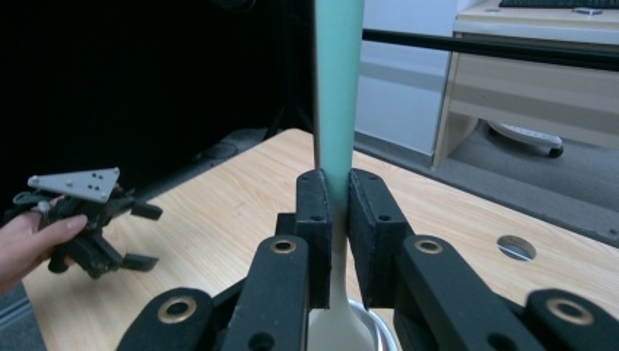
* **distance from camera to the handle at pixel <339, 88>:** 3.4 in
* **point <323, 278> depth from viewpoint:** 3.2 in
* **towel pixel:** not found
* **greater camera distance (point <95, 271>, point <505, 75>):** point <505, 75>
